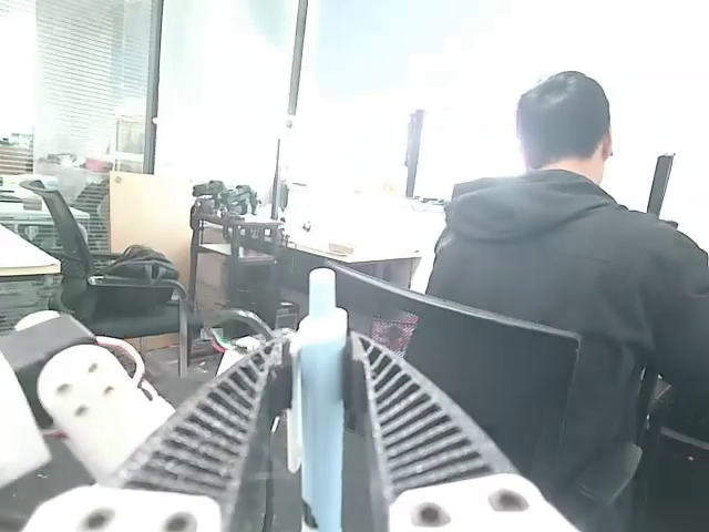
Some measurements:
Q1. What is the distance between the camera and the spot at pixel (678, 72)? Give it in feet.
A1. 6.4

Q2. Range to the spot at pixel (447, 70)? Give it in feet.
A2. 8.7

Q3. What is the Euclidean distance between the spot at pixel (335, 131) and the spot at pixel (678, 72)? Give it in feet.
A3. 6.0

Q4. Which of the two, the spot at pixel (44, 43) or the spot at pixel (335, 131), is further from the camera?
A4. spot at pixel (335, 131)

